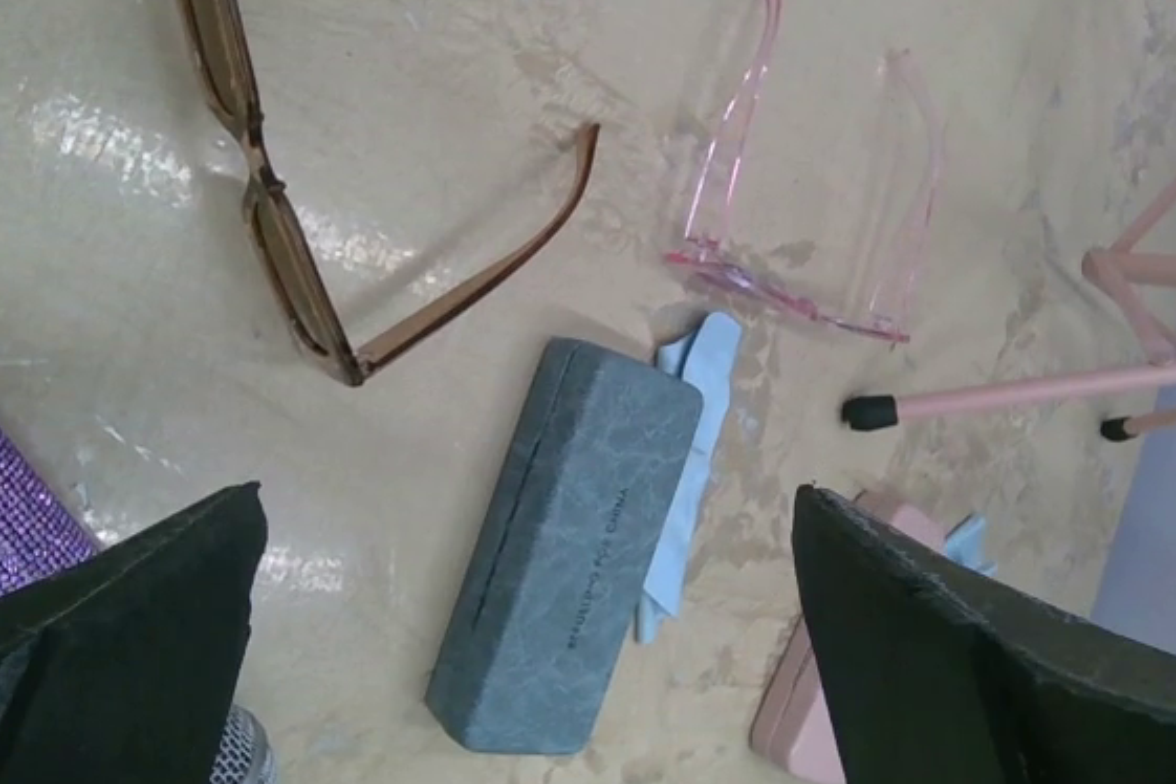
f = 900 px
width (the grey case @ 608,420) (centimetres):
7.0
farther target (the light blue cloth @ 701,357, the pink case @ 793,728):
pink case
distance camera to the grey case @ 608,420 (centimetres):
34.6
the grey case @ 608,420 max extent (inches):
6.2
